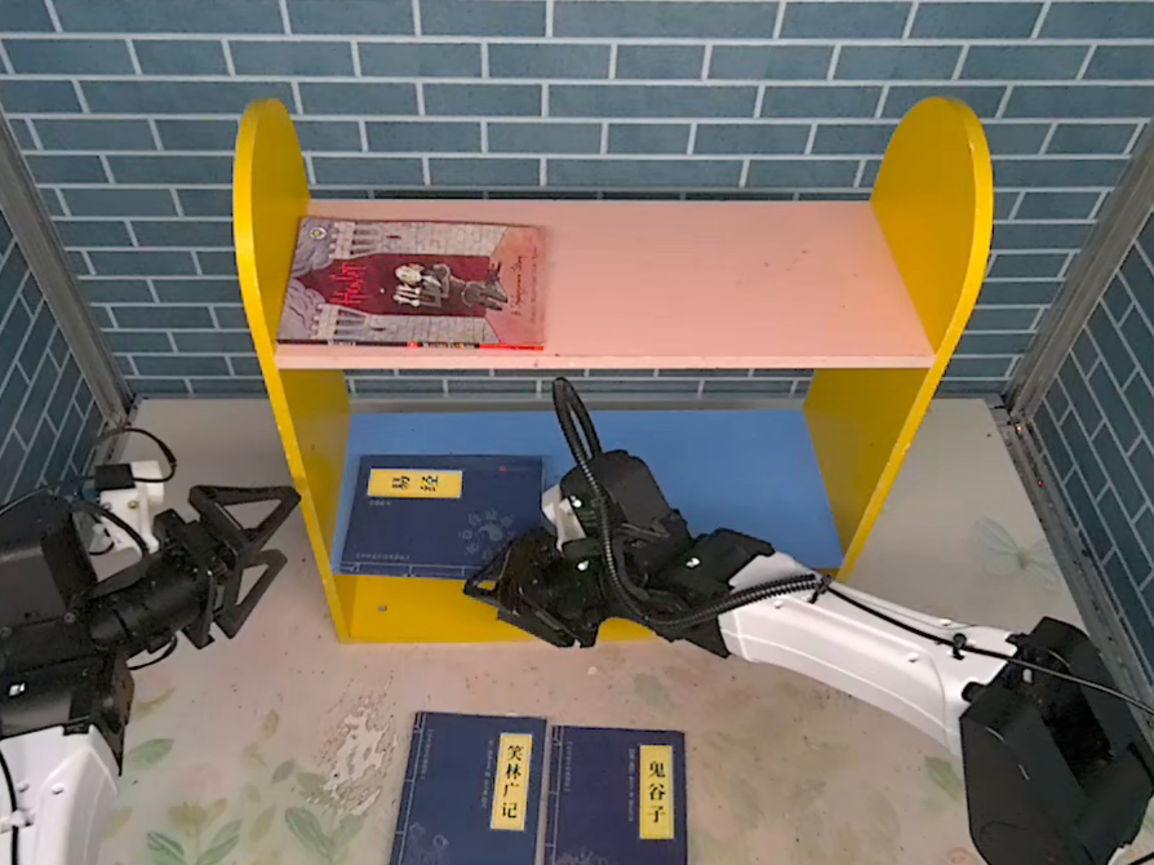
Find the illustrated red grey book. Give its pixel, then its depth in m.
(421, 285), 0.741 m
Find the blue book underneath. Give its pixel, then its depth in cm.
(616, 857), 85.6 cm
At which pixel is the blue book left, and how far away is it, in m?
(467, 815), 0.872 m
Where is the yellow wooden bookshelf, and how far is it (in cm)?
(415, 351), 70.1 cm
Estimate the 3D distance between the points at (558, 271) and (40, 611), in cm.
45.1
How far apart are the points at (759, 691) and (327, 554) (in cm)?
46.2
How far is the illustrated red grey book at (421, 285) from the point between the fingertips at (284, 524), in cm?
21.8
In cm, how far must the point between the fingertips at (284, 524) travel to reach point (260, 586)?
5.4
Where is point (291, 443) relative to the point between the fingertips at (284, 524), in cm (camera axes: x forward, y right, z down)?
1.2, 0.2, -6.5
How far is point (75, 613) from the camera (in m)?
0.584
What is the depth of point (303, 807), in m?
0.902
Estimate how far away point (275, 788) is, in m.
0.916
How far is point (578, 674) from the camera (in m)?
0.994
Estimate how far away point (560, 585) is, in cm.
77.1
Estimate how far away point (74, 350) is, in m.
1.191
